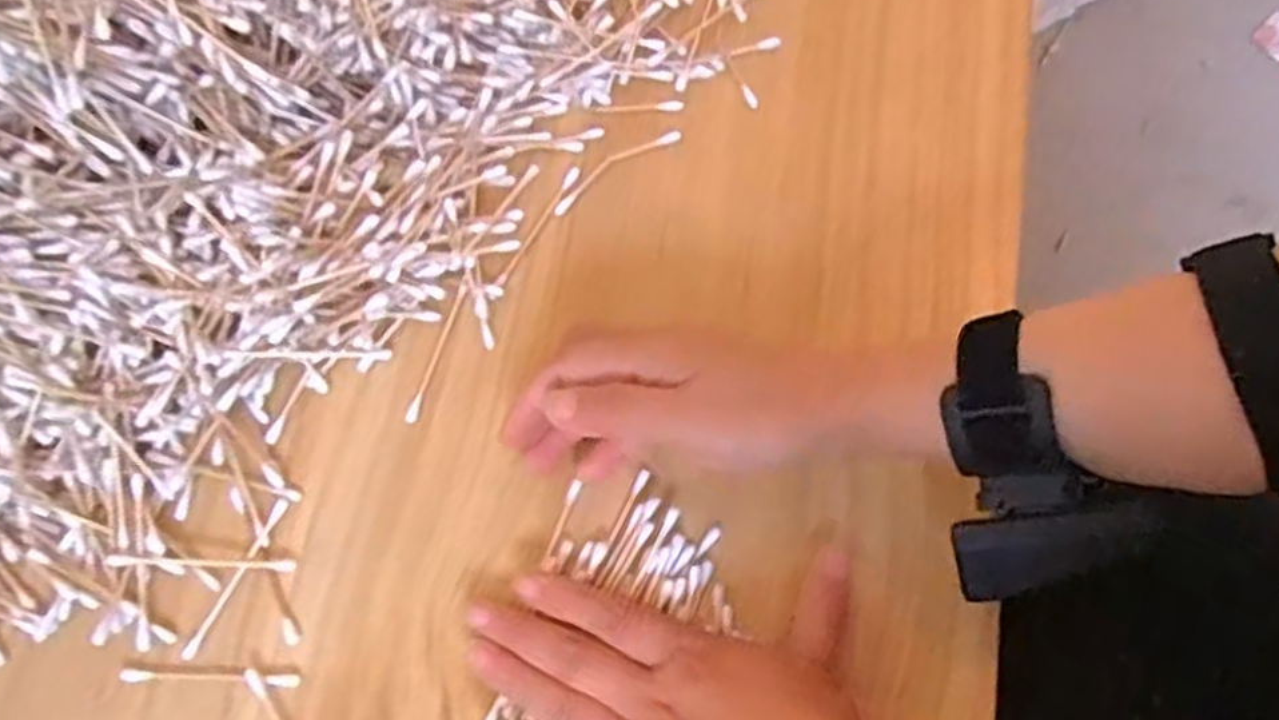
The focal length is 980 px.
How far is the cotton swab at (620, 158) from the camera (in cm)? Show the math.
Edges: (553, 212), (679, 131)
Real size ≈ 7.0 cm
Size in the image = √((679 - 553)² + (212 - 131)²) = 150 px
Distance = focal length · real size / size in the image = 980 · 7.0 / 150 = 45.7 cm
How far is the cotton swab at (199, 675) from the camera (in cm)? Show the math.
Edges: (118, 673), (302, 678)
Real size ≈ 7.4 cm
Size in the image = √((302 - 118)² + (678 - 673)²) = 184 px
Distance = focal length · real size / size in the image = 980 · 7.4 / 184 = 39.4 cm
